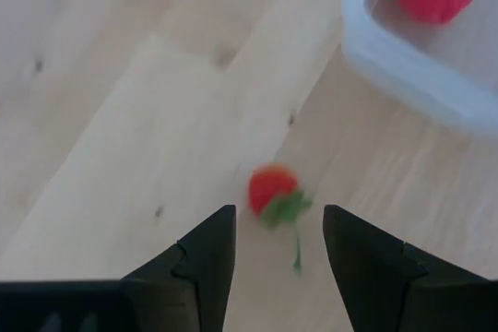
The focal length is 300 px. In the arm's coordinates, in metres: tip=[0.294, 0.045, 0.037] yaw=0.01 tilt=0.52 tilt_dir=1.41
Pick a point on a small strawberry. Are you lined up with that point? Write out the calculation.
Small strawberry: pixel (273, 192)
Spot straight below the gripper: (269, 219)
Error right in the image ~ 0.001 m
Error up in the image ~ 0.013 m
Image right, in the arm's axes = (cos(yaw), sin(yaw)) = (cos(0.01), sin(0.01)) = (1.000, 0.010)
Image up, in the arm's axes = (-sin(yaw), cos(yaw)) = (-0.010, 1.000)
Move = error right * image right + error up * image up = 0.001 * (1.000, 0.010) + 0.013 * (-0.010, 1.000) = (0.001, 0.013) m
New position = tip + move = (0.294, 0.045) + (0.001, 0.013) = (0.295, 0.058) m
Length of the move = sqrt(0.001**2 + 0.013**2) = 0.013 m
Lined up (within 0.02 m)? 0.013 < 0.02, so yes
